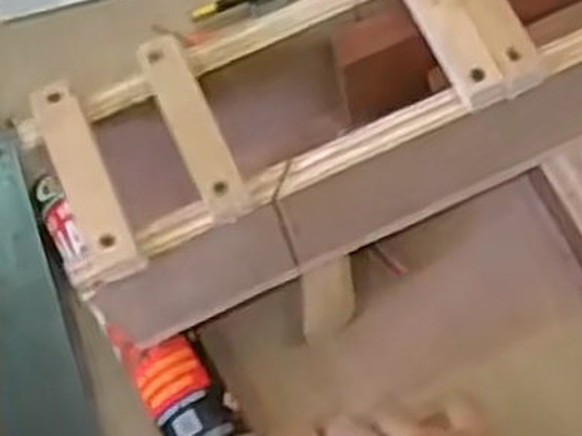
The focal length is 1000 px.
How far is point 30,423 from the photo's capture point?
0.617 m

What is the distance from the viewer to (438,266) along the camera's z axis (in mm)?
642

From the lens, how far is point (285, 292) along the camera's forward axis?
2.160 ft

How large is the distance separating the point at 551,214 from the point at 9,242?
34.2 cm

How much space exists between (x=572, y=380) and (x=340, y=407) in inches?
5.76

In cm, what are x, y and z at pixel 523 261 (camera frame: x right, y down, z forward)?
(15.0, 2.8, 63.2)

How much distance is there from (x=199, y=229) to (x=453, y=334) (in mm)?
215

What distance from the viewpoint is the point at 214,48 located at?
534mm

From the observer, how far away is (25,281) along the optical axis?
64.5 cm

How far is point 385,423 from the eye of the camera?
0.529m

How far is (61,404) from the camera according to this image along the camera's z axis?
62.4 cm

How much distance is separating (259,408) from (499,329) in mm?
159

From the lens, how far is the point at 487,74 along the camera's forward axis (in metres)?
0.487

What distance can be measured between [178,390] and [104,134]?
16.0 cm

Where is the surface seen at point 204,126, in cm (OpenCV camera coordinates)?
(-4.1, -4.4, 49.7)

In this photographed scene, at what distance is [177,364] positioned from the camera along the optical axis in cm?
59.4

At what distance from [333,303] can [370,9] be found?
0.177 metres

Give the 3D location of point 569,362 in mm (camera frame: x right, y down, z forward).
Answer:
(175, 91, 610)
